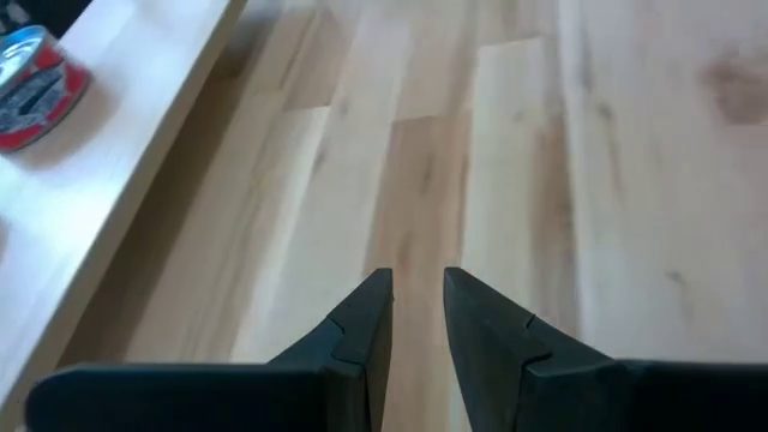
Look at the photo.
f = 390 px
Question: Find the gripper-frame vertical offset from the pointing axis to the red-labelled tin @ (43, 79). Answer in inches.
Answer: In the gripper's own frame, the vertical correction needed to align with the red-labelled tin @ (43, 79) is 2.2 in up.

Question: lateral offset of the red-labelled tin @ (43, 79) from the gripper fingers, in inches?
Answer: Roughly 9.0 in to the left for the red-labelled tin @ (43, 79).

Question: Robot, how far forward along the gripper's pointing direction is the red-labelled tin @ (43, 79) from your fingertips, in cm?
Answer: 16.2 cm in the pointing direction.

